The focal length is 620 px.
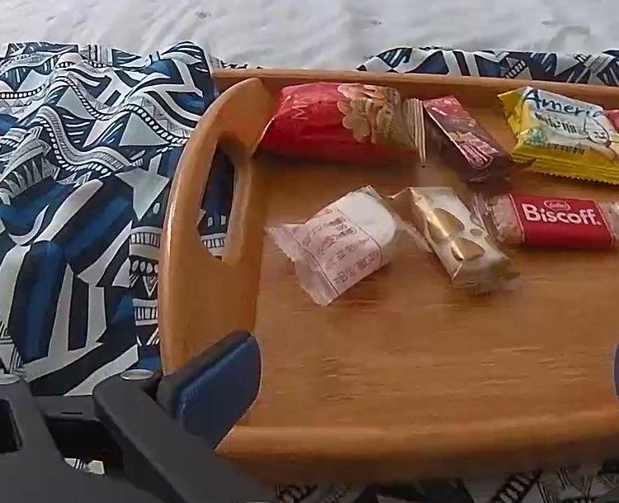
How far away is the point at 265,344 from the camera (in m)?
0.234

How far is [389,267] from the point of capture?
26.3cm

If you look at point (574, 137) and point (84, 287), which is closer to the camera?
point (84, 287)

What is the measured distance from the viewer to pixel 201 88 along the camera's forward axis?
39.4 cm

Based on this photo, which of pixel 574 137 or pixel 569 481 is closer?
pixel 569 481

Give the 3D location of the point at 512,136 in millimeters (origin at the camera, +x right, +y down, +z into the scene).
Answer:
(116, -66, 338)

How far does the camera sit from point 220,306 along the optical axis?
0.761ft

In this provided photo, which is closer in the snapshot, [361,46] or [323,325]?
[323,325]

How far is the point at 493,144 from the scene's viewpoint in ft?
1.011

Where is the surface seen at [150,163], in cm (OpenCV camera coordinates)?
(-7.9, -4.1, 29.4)

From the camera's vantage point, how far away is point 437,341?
23.4 centimetres

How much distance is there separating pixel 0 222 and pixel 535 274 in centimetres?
23.3

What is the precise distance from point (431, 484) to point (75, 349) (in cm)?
14.2

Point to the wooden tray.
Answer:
(413, 414)

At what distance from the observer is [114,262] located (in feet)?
0.856

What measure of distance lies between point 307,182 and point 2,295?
0.158m

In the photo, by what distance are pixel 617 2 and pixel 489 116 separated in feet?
1.246

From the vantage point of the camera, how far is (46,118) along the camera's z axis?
322 millimetres
